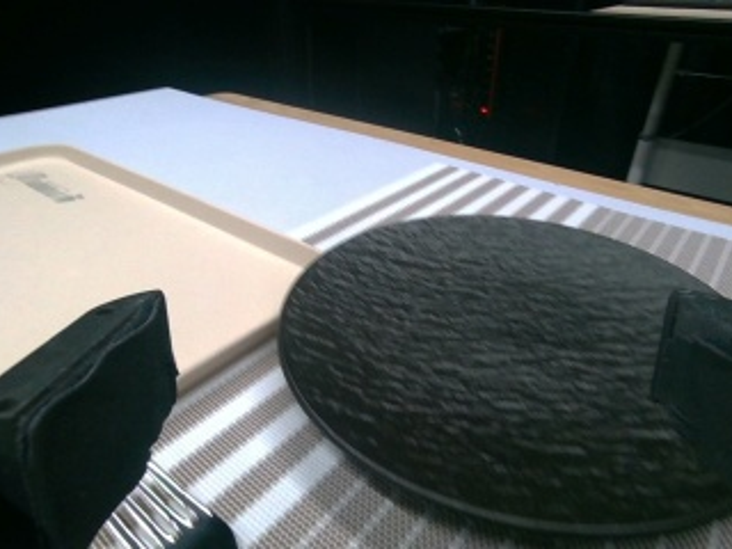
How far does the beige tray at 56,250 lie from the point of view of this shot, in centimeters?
Looks like 31.6 cm.
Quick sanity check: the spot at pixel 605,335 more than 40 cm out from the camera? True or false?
False
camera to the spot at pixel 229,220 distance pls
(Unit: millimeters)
It's about 335 mm away.
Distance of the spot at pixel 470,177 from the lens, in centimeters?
I'd say 44.0 cm.
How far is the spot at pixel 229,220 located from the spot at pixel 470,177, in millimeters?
Roughly 217 mm.
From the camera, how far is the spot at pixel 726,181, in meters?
About 1.428 m.
